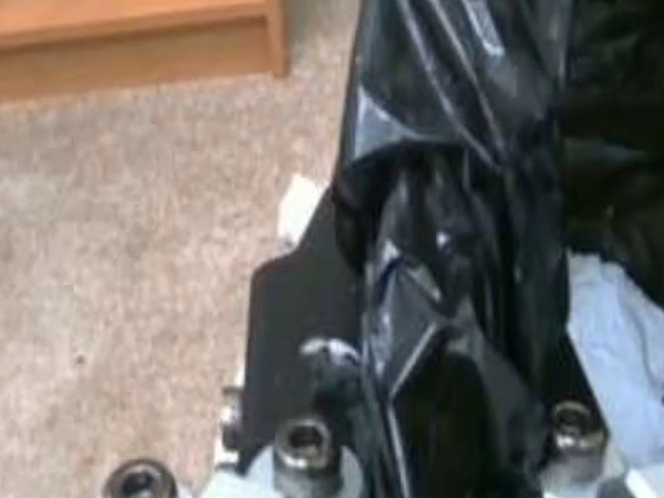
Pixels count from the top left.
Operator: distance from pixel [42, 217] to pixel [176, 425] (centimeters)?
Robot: 24.1
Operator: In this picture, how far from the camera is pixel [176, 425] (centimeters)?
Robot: 56.8
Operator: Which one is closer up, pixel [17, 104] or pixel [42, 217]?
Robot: pixel [42, 217]
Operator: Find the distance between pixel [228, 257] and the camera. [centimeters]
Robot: 66.9
